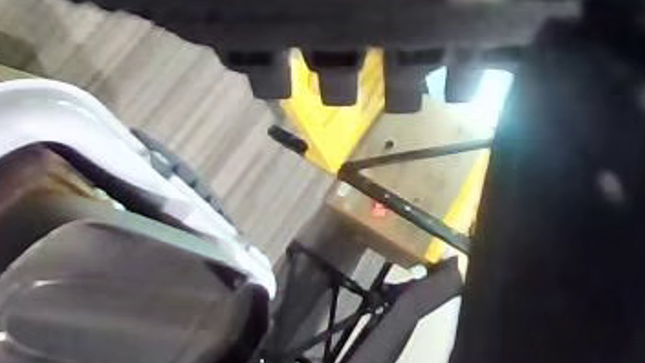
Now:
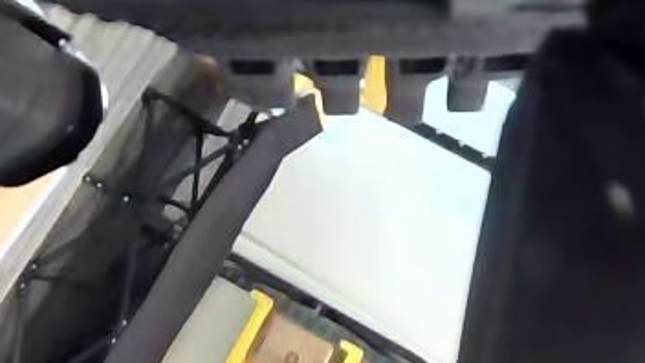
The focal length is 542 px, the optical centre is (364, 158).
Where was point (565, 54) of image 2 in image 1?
on the gripper
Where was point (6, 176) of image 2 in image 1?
out of view
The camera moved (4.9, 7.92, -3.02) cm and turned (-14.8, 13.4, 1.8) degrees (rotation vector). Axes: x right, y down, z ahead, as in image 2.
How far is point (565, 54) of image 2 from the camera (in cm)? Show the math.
Match in image 1: it moves with the camera, so can't triangulate
Estimated depth ≈ 5.5 cm
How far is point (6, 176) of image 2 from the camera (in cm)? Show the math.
Match in image 1: out of view, so can't triangulate
Estimated depth ≈ 45.4 cm
